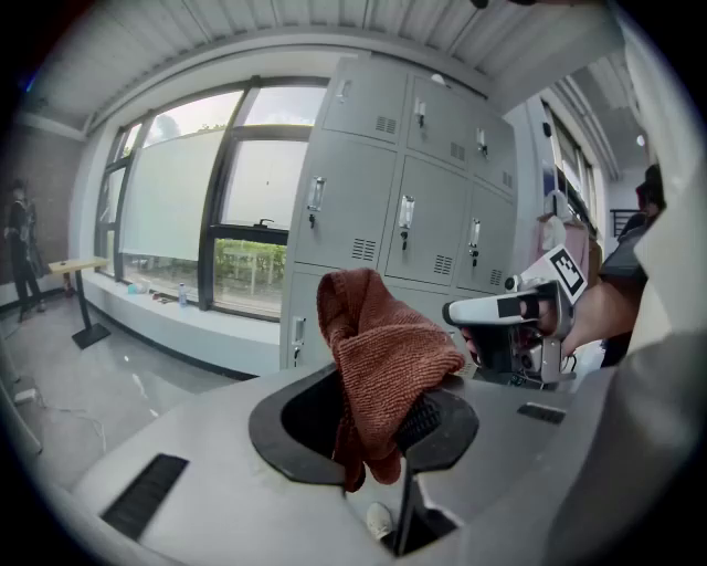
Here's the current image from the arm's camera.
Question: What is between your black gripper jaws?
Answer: A reddish-brown textured cloth is between my gripper jaws.

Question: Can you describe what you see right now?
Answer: I see a rust-coloured cloth in my gripper, with grey metal lockers, large windows and a person's arm with a handheld device behind it.

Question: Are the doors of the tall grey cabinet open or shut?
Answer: They are shut.

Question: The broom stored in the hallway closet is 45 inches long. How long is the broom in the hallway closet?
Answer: The broom in the hallway closet is 45 inches long.

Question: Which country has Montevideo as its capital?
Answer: Montevideo is the capital of Uruguay.

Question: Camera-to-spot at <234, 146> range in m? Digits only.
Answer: 0.918

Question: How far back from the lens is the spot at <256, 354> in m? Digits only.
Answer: 0.948

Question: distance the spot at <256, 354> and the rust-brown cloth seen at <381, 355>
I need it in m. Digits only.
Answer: 1.182

